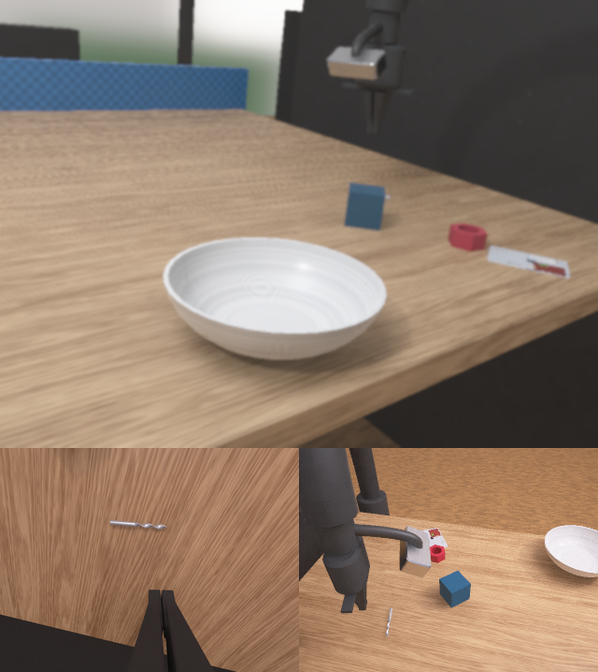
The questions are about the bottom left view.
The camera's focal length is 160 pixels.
distance from the surface at <205, 450> to the surface at <285, 533> is roughly 0.126 m
In this image, the depth of the surface at <48, 580> is roughly 0.224 m.
The segment joining the surface at <59, 474> and the surface at <48, 580> has a length of 0.143 m.
The camera is separated from the surface at <247, 456> by 0.142 m.
Looking through the camera, the surface at <205, 450> is about 0.141 m away.
Between the surface at <235, 589> and the surface at <285, 533>, the more distant from the lens is the surface at <235, 589>.
From where the picture was taken, the surface at <205, 535> is about 0.181 m away.
As the crow flies, the surface at <205, 535> to the surface at <247, 456> is 0.079 m.
